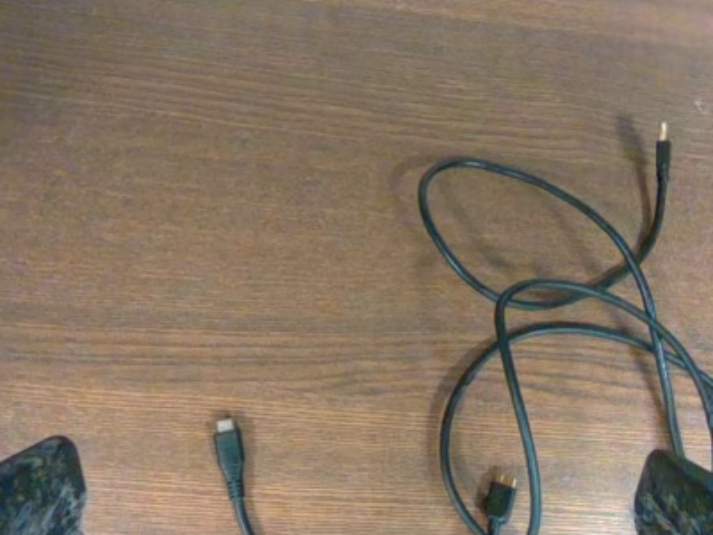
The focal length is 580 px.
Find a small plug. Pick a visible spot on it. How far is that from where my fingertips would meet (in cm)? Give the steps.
Where the fingertips would meet: at (366, 475), depth ≈ 9.5 cm
Small plug: at (503, 485), depth ≈ 35.0 cm
Forward = object depth − fingertip depth = 35.0 − 9.5 = 25.5 cm
Right of the fingertips ≈ 8.0 cm
Down from the fingertips ≈ 9.7 cm
Total distance = √(forward² + right² + down²) = √(25.5² + 8.0² + 9.7²) = 28.4 cm
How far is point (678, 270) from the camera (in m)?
0.399
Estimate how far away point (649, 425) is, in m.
0.371
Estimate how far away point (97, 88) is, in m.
0.386
